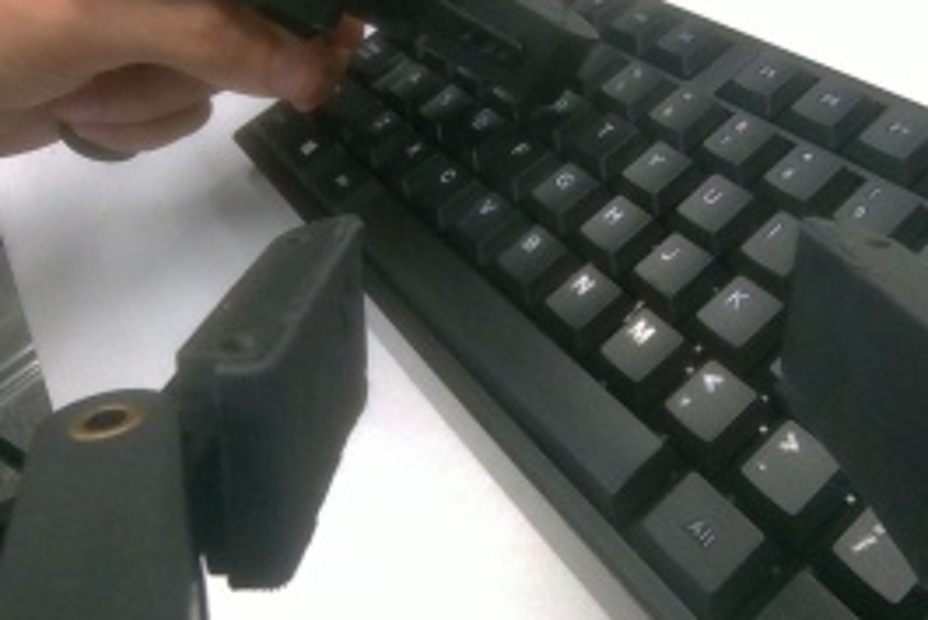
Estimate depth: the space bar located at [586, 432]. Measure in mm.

Roughly 152 millimetres.

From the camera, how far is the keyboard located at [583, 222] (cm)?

19.1 centimetres, roughly.

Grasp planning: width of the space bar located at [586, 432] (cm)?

Somewhere near 1.7 centimetres.

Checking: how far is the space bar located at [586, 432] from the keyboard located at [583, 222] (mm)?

It's about 57 millimetres.

